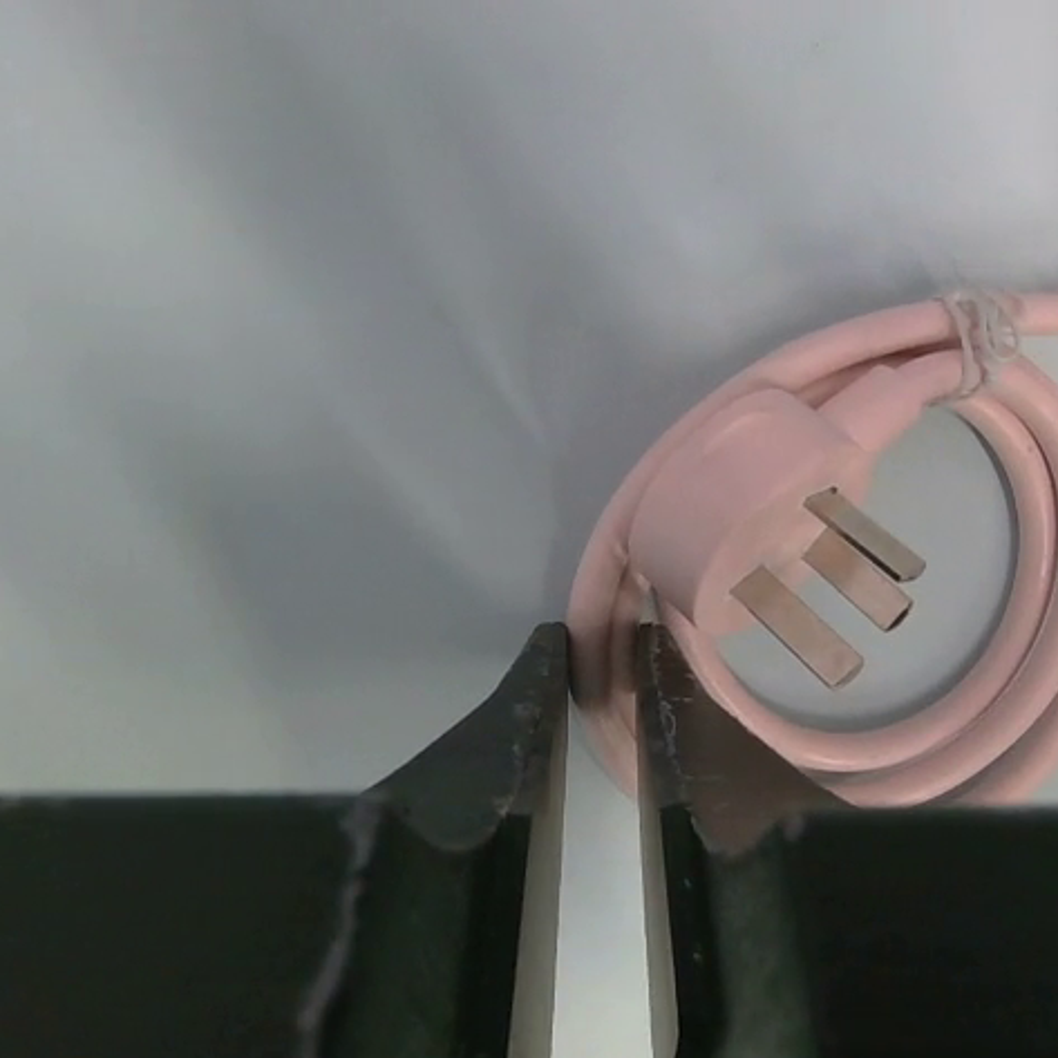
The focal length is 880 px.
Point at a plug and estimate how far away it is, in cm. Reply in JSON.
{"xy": [750, 508], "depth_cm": 12.7}
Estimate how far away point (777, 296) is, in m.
0.154
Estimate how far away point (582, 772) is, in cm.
16.1
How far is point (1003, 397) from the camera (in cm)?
15.4
